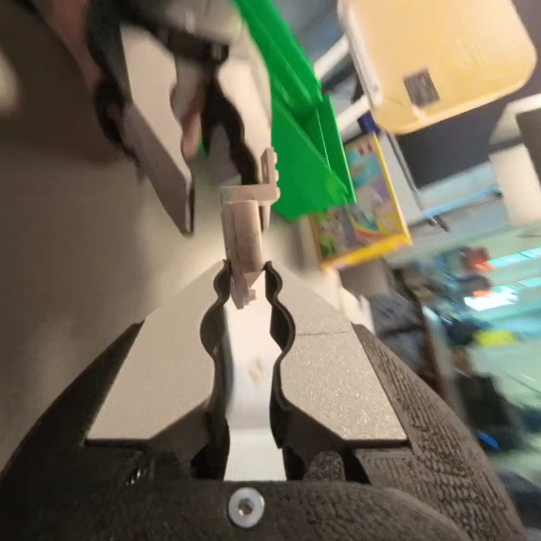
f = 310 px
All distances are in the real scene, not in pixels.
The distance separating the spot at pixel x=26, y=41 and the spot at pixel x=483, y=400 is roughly 3455 mm.
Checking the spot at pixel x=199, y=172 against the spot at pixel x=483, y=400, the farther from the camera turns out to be the spot at pixel x=483, y=400.
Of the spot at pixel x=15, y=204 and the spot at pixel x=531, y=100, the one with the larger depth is the spot at pixel x=531, y=100.
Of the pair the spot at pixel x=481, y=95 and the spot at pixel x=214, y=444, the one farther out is the spot at pixel x=481, y=95.
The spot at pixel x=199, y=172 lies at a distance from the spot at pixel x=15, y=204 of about 191 mm.
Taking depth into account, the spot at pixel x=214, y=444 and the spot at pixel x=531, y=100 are 649 mm apart.
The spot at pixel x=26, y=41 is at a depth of 215 mm.
